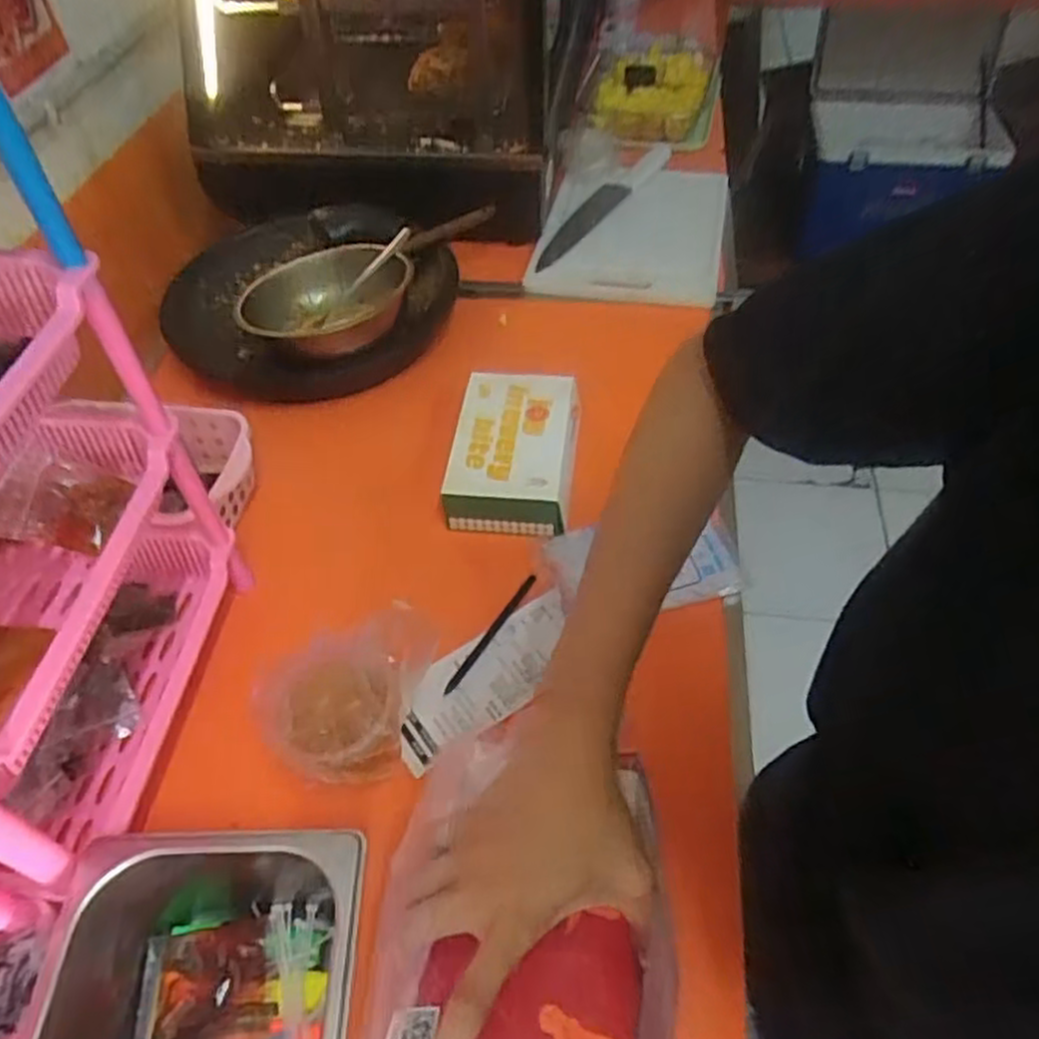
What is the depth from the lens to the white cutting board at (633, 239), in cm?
108.6
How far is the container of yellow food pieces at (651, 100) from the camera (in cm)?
127.4
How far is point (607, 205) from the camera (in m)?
1.105
